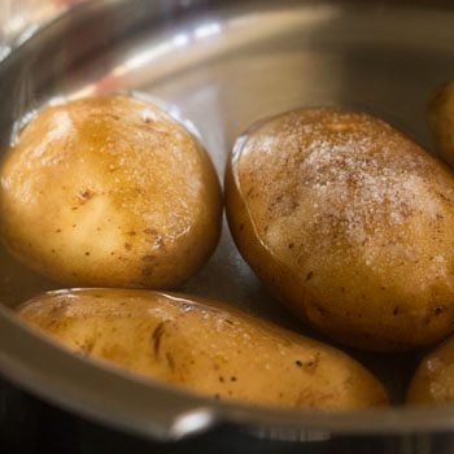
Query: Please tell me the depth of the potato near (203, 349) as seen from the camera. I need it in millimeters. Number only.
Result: 476
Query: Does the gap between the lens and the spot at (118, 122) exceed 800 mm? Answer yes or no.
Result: No
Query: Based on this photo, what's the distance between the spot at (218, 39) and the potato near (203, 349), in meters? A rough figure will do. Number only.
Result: 0.22
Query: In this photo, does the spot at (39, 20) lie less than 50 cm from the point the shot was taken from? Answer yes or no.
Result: No
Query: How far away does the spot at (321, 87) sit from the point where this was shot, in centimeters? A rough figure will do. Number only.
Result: 65
